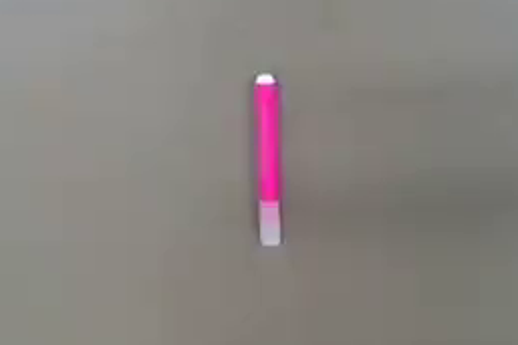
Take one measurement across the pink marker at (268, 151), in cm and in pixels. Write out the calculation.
Physical span ≈ 13.4 cm
Edges: (266, 73), (271, 244)
Apparent span = sqrt((271 - 266)^2 + (244 - 73)^2) = 171 px
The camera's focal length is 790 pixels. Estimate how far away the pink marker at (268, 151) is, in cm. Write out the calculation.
Distance = focal length * physical span / apparent span = 790 * 13.4 / 171 = 61.9 cm
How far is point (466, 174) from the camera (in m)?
0.610
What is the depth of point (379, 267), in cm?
62.1
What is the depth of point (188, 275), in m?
0.625
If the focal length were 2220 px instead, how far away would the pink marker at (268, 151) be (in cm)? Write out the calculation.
Distance = focal length * physical span / apparent span = 2220 * 13.4 / 171 = 174.0 cm
